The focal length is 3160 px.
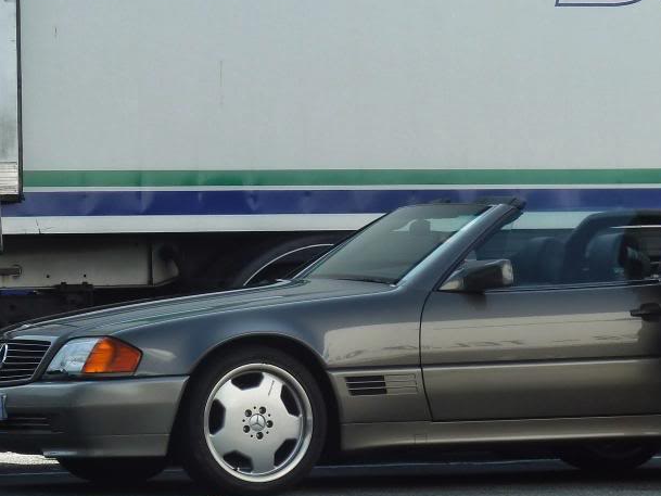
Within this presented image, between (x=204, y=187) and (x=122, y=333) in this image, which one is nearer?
(x=122, y=333)

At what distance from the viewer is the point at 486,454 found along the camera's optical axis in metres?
17.6

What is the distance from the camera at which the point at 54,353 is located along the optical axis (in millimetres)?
13280

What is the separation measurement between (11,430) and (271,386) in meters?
1.12

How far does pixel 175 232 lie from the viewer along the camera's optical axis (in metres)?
18.3

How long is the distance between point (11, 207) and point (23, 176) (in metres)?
0.19

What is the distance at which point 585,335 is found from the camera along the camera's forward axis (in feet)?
45.1

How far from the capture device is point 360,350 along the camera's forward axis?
13351 millimetres

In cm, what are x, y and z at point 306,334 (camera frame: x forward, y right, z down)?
(1327, -10, 36)

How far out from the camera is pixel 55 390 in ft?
42.7

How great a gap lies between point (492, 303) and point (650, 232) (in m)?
1.21

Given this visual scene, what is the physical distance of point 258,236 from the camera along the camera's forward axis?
1851 centimetres

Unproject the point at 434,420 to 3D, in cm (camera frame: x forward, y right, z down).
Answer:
(1346, 44, 73)

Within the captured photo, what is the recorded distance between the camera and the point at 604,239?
47.0ft

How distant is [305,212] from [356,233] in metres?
3.15

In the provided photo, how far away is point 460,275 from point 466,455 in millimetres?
3880

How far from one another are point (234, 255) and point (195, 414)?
556 cm

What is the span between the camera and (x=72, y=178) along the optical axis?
17851 millimetres

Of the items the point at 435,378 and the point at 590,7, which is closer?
the point at 435,378

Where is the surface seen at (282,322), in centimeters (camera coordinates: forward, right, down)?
(1326, -20, 31)

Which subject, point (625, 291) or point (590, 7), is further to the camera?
point (590, 7)
